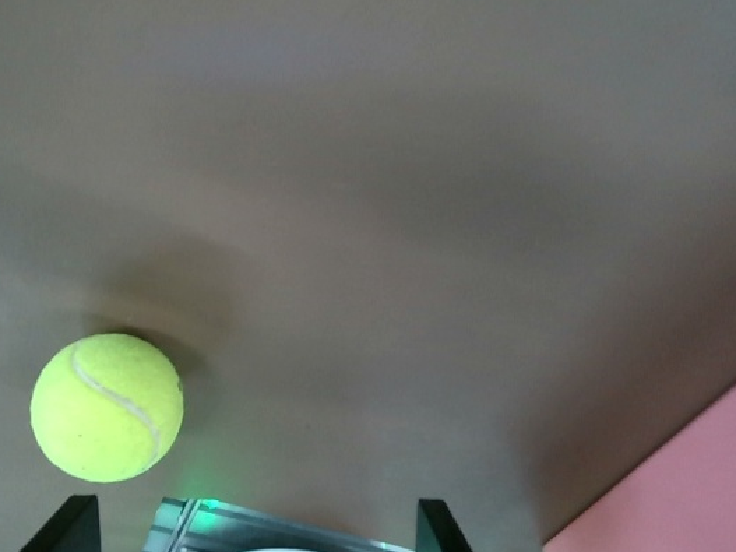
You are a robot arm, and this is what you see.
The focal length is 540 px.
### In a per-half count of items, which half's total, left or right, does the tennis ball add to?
left

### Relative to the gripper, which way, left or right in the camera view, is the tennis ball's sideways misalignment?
left

